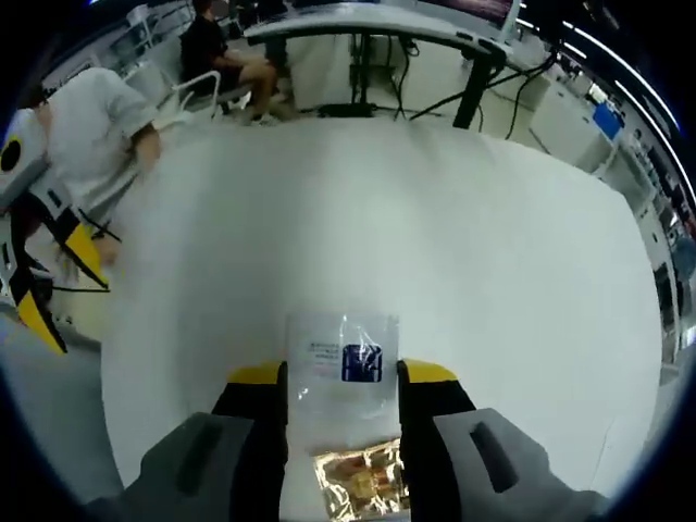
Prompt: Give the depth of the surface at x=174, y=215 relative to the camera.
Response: 17.1 centimetres

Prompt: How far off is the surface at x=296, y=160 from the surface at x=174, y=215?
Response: 12.8 centimetres

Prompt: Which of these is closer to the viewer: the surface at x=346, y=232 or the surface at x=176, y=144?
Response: the surface at x=346, y=232

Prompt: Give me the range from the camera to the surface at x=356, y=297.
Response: 14.6 centimetres

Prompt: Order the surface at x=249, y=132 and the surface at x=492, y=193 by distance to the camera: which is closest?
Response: the surface at x=492, y=193

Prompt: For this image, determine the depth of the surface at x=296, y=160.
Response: 19.7 centimetres

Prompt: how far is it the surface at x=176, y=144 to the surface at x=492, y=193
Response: 38.8 centimetres

